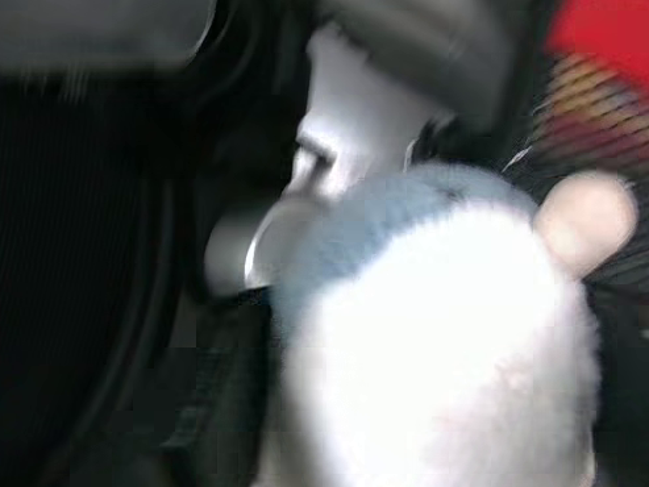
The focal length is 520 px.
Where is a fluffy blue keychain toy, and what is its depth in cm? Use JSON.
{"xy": [433, 403], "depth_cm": 7.8}
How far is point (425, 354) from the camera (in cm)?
7.9
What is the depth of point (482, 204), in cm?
8.7
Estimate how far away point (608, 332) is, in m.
0.084
